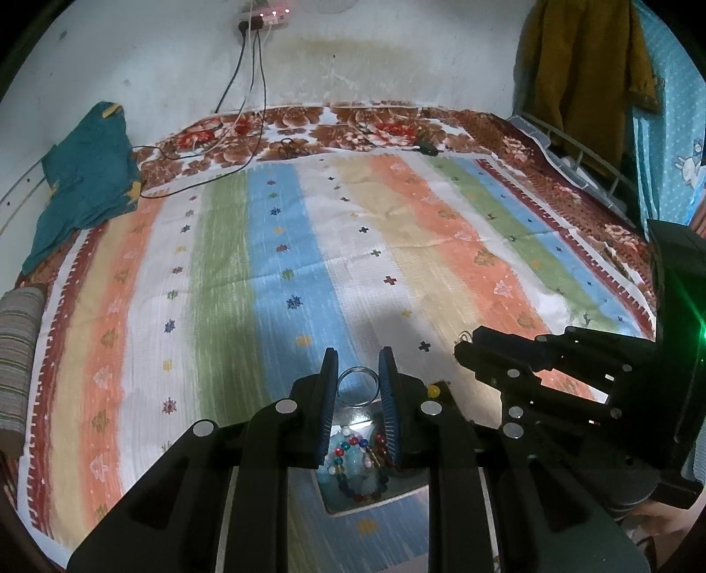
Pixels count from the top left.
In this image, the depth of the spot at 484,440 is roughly 6.5 cm.
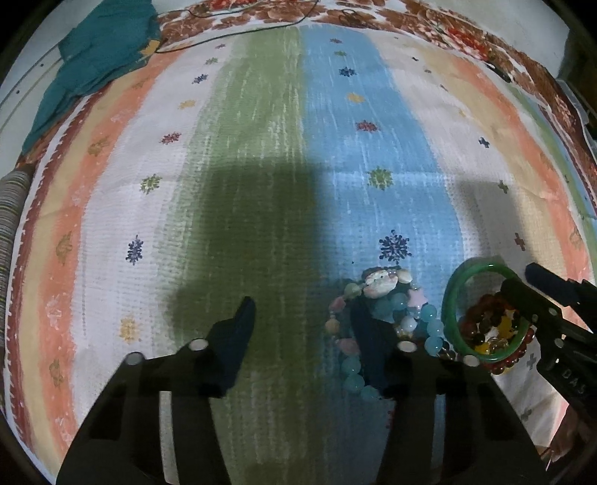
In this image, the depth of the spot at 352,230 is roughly 15.0 cm.
